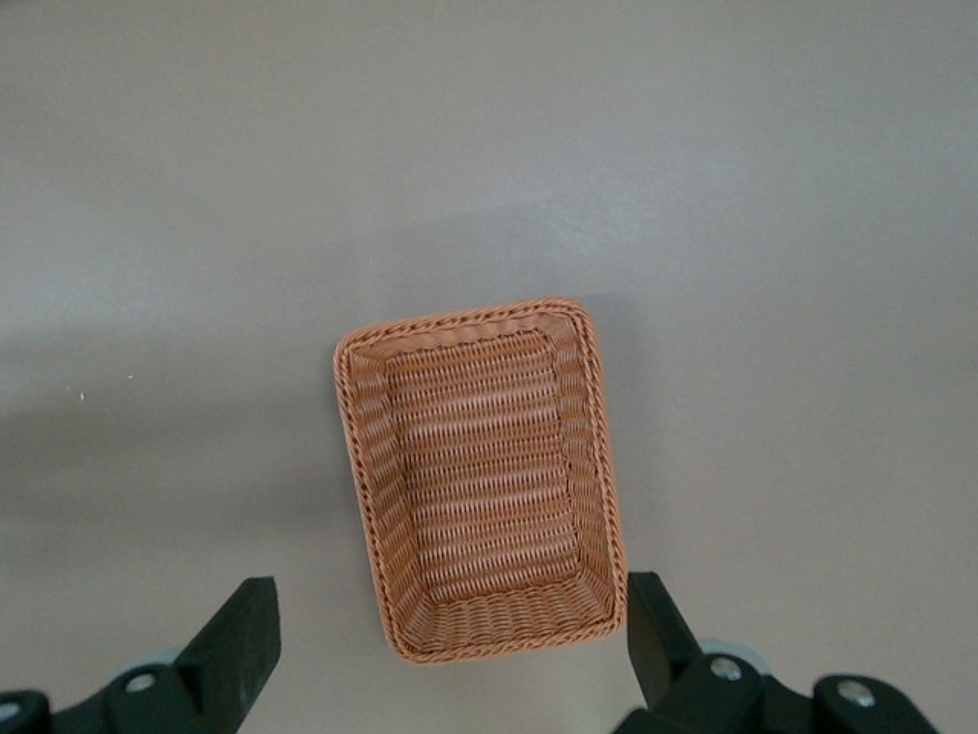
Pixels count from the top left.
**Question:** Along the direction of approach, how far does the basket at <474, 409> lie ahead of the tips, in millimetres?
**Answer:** 439 millimeters

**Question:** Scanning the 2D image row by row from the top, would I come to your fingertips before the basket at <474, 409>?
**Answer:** no

